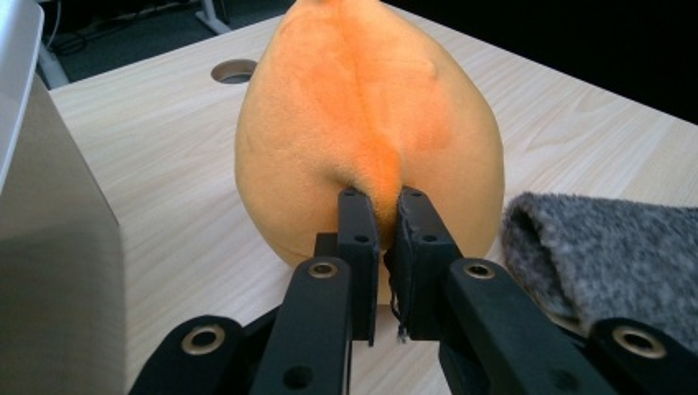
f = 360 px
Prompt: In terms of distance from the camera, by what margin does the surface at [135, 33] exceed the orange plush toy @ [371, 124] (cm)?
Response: About 174 centimeters further away.

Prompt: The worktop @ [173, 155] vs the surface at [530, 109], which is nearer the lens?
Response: I'd say the worktop @ [173, 155].

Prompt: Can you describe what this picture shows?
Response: A black two-fingered gripper is pinching a soft orange plush object on a light wooden table, with a grey fuzzy cloth to the right and part of a pale object at the left edge.

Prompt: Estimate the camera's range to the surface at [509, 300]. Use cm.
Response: I'd say 6 centimeters.

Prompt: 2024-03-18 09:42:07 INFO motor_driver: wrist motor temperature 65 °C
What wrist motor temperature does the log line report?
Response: 65 °C

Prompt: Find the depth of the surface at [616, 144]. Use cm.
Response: Roughly 30 centimeters from the viewpoint.

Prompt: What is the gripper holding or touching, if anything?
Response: A soft orange plush object

